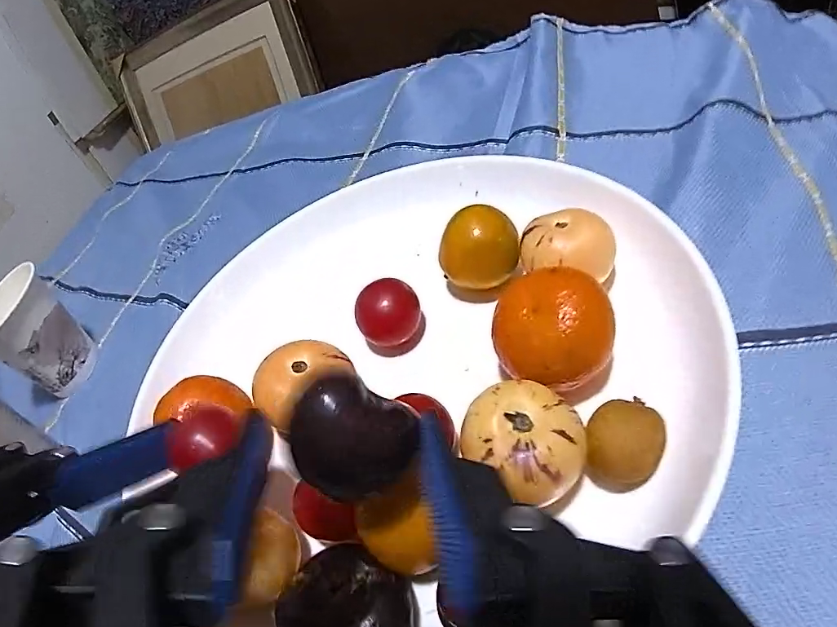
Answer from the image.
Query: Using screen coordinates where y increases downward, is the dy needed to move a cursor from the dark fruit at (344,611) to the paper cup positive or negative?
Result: Negative.
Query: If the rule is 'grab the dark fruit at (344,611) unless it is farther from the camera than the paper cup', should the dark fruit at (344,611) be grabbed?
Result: Yes.
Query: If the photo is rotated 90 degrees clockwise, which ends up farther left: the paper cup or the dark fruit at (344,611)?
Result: The dark fruit.
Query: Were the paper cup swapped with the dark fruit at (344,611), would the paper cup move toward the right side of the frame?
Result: Yes.
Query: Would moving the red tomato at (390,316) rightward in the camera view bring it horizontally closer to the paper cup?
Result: No.
